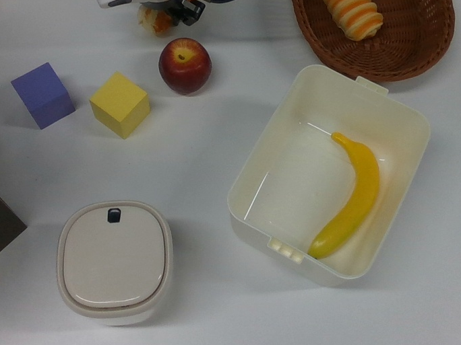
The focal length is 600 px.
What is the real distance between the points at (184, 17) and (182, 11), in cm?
1.1
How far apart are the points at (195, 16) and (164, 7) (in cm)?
5.7
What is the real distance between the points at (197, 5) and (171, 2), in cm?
6.3
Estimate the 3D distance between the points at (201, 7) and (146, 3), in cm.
9.1
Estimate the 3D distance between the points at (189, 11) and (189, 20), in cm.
2.2
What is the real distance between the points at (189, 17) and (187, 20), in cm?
2.1
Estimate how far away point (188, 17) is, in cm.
89.4
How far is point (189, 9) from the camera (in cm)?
88.0
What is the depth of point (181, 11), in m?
0.934
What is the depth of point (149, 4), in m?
0.833
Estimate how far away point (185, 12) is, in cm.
93.2
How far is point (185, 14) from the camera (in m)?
0.931
